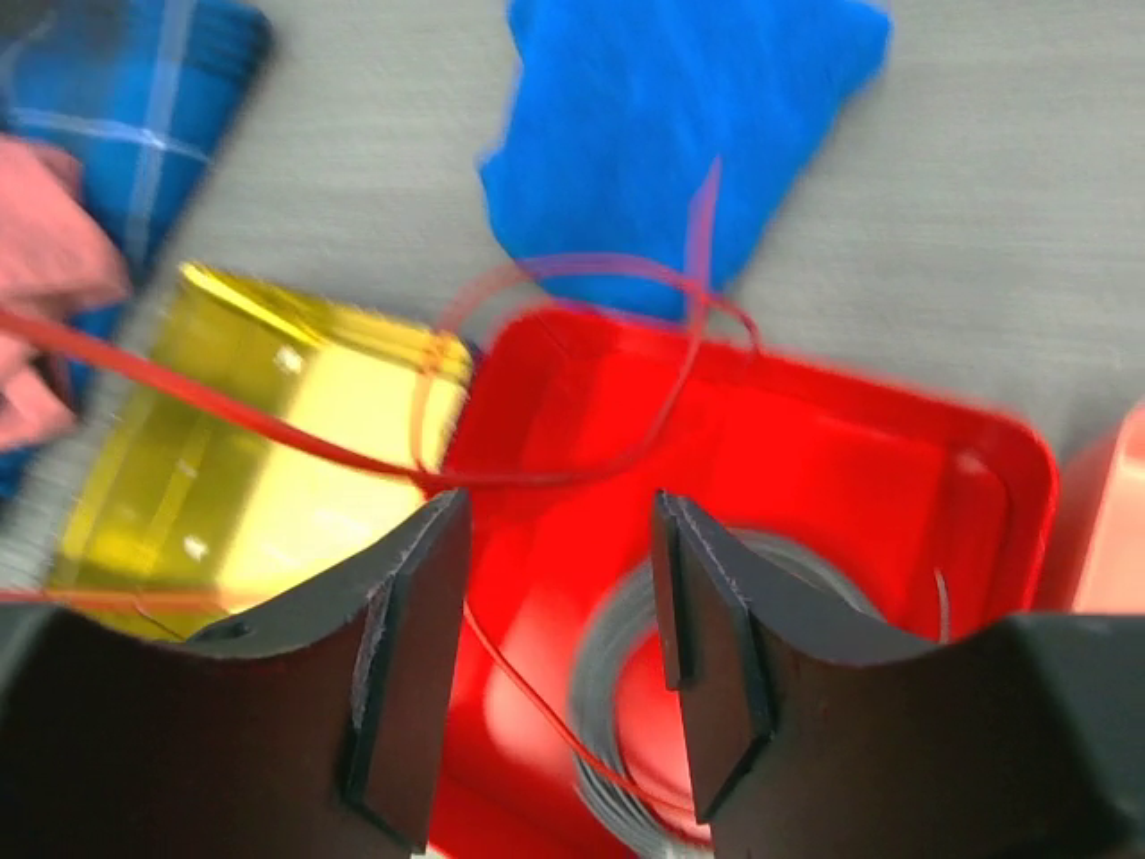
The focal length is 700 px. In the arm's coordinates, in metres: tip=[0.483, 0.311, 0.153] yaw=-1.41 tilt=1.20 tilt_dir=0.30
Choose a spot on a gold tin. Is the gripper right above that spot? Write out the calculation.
Gold tin: at (201, 518)
Going straight down, the gripper lands at: (678, 572)
Offset right in the picture ≈ -0.236 m
Offset up in the picture ≈ 0.031 m
Picture right, in the arm's axes = (cos(yaw), sin(yaw)) = (cos(-1.41), sin(-1.41)) = (0.160, -0.987)
Picture up, in the arm's axes = (-sin(yaw), cos(yaw)) = (0.987, 0.160)
Move = offset right × picture right + offset up × picture up = -0.236 × (0.160, -0.987) + 0.031 × (0.987, 0.160) = (-0.007, 0.238) m
Goal = tip + move = (0.483, 0.311) + (-0.007, 0.238) = (0.476, 0.549) m
Distance to move = √((-0.007)² + 0.238²) = 0.238 m
Lined up (within 0.02 m)? 0.238 ≥ 0.02, so no
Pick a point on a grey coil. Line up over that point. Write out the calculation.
Grey coil: at (621, 625)
Going straight down, the gripper lands at: (678, 572)
Offset right in the picture ≈ -0.020 m
Offset up in the picture ≈ -0.020 m
Picture right, in the arm's axes = (cos(yaw), sin(yaw)) = (cos(-1.41), sin(-1.41)) = (0.160, -0.987)
Picture up, in the arm's axes = (-sin(yaw), cos(yaw)) = (0.987, 0.160)
Move = offset right × picture right + offset up × picture up = -0.020 × (0.160, -0.987) + (-0.020) × (0.987, 0.160) = (-0.023, 0.017) m
Goal = tip + move = (0.483, 0.311) + (-0.023, 0.017) = (0.460, 0.328) m
Distance to move = √((-0.023)² + 0.017²) = 0.029 m
Lined up already (within 0.02 m)? 0.029 ≥ 0.02, so no
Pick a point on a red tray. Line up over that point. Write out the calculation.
Red tray: at (904, 484)
Going straight down, the gripper lands at: (678, 572)
Offset right in the picture ≈ 0.083 m
Offset up in the picture ≈ 0.029 m
Picture right, in the arm's axes = (cos(yaw), sin(yaw)) = (cos(-1.41), sin(-1.41)) = (0.160, -0.987)
Picture up, in the arm's axes = (-sin(yaw), cos(yaw)) = (0.987, 0.160)
Move = offset right × picture right + offset up × picture up = 0.083 × (0.160, -0.987) + 0.029 × (0.987, 0.160) = (0.042, -0.077) m
Goal = tip + move = (0.483, 0.311) + (0.042, -0.077) = (0.525, 0.234) m
Distance to move = √(0.042² + (-0.077)²) = 0.088 m
Lined up already (within 0.02 m)? 0.088 ≥ 0.02, so no
